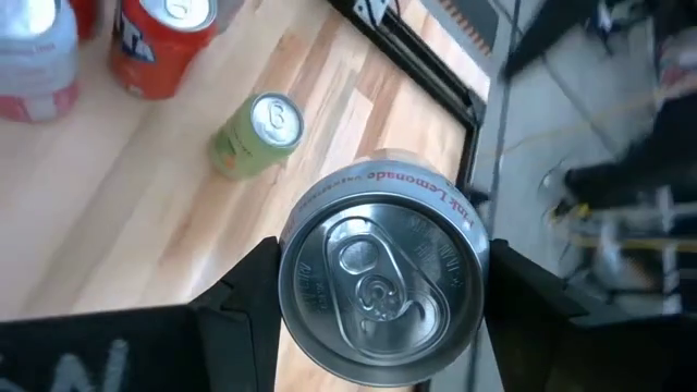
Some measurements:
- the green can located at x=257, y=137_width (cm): 5.9
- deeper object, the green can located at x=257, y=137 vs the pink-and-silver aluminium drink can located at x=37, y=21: green can
